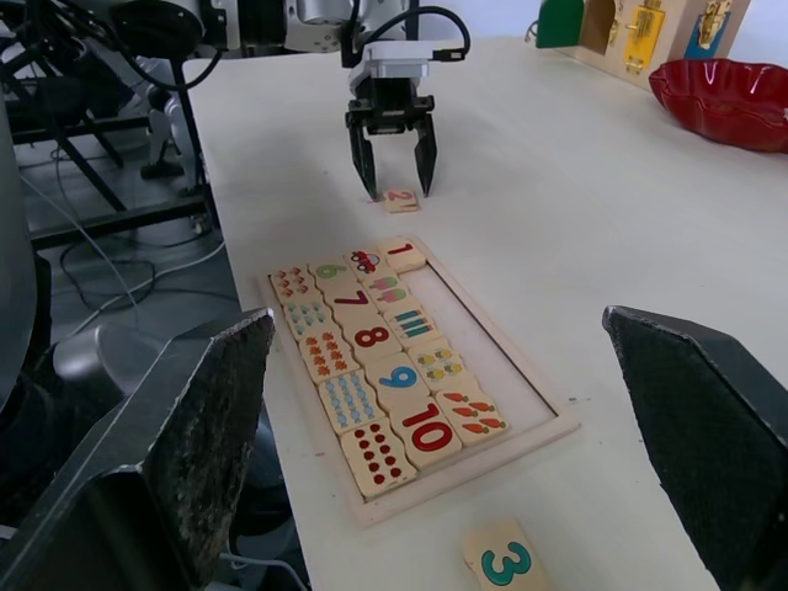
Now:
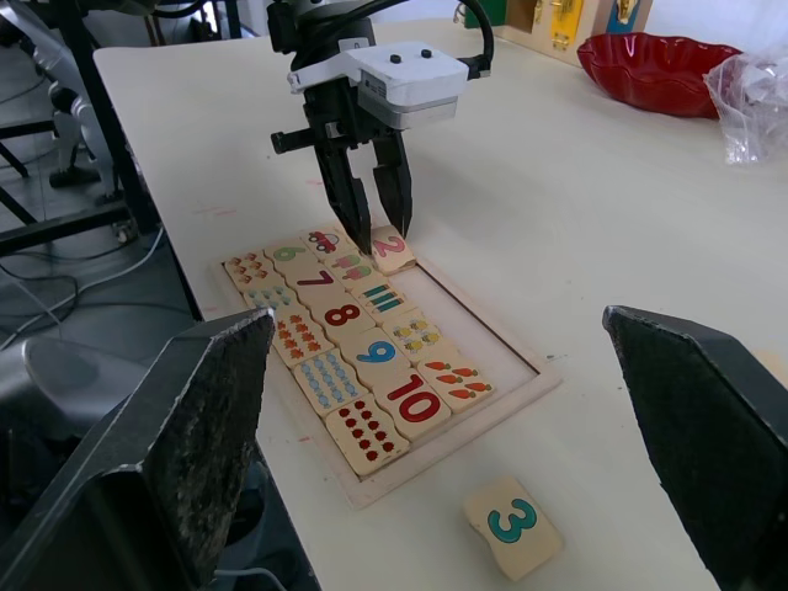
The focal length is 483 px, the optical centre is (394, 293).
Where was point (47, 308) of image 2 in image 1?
[127, 289]
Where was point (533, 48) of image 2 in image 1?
[607, 71]
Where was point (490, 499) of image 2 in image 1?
[487, 538]
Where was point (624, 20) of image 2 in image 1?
[706, 45]
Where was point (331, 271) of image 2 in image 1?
[368, 292]
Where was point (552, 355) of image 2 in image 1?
[574, 397]
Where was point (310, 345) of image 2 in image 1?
[337, 363]
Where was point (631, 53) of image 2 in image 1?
[710, 80]
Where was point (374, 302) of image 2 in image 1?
[404, 326]
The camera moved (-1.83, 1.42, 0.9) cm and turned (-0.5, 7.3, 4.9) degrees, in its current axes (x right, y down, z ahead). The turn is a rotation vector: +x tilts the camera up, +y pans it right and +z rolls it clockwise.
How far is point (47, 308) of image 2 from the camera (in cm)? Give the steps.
In image 1: (127, 289)
Lens distortion: small
Corrected for the turn = (127, 289) rotated by (0.5, -7.3, -4.9) degrees = (41, 312)
Shift in x = 41 − 47 = -6 px, too small to triangulate
Depth by eye ≈ 131.5 cm
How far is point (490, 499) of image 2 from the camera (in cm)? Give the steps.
In image 1: (487, 538)
Lens distortion: small
Corrected for the turn = (487, 538) rotated by (0.5, -7.3, -4.9) degrees = (444, 522)
Shift in x = 444 − 490 = -46 px
Pixels from centre = 444 − 394 = 50 px
Depth = (focal length × move right − pixels from centre × move ahead) / shift = (483 × (-1.83) − 50 × 0.9) / (-46) = (-883.89 − 45) / (-46) = -928.89 / (-46) = 20.2 cm
